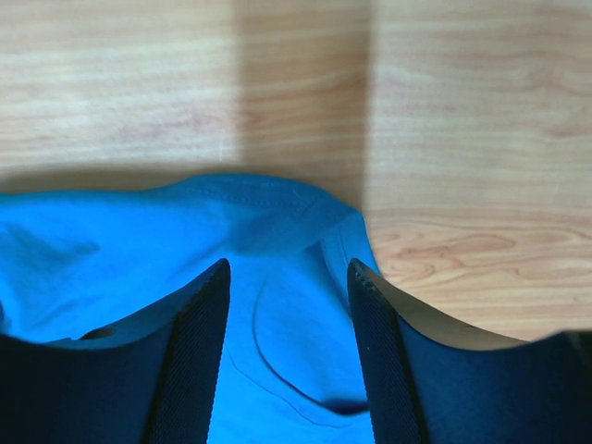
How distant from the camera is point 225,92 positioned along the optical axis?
130 mm

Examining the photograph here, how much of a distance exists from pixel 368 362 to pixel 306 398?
5.42 inches

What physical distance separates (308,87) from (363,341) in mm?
92

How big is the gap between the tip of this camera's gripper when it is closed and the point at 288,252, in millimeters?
13

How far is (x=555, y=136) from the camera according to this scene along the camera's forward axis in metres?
0.138

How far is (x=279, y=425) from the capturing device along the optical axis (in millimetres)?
255

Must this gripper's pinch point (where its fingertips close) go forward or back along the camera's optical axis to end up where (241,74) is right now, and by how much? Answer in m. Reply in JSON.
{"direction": "back", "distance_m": 0.023}

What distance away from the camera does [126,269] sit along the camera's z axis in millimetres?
166

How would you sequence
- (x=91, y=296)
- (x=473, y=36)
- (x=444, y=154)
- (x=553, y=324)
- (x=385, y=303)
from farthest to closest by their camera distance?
(x=553, y=324) > (x=91, y=296) > (x=444, y=154) > (x=473, y=36) > (x=385, y=303)

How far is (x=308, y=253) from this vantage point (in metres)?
0.162

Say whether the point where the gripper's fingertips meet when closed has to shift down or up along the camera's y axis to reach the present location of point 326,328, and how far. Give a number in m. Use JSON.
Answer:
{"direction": "down", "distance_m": 0.038}

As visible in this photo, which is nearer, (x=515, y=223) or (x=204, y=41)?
(x=204, y=41)

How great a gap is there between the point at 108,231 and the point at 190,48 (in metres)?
0.083

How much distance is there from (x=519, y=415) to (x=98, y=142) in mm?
153

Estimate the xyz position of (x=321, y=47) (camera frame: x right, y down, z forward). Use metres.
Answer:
(0.010, -0.059, 0.121)

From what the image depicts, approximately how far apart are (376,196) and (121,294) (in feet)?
0.429

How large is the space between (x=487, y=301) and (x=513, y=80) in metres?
0.113

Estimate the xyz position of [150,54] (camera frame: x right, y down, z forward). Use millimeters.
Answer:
(-49, -58, 123)

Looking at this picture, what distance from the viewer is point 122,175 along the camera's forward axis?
0.489 ft

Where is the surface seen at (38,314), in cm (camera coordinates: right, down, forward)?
(-12.7, 4.7, 17.7)

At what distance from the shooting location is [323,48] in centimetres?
12.2

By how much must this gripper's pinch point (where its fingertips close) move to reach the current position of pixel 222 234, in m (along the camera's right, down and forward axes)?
(-0.029, -0.014, 0.005)

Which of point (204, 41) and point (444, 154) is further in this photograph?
point (444, 154)

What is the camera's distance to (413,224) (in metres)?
0.161

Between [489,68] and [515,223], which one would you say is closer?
[489,68]

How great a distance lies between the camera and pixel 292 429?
256mm

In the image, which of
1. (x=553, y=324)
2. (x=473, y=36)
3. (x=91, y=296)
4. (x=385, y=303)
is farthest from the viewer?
(x=553, y=324)
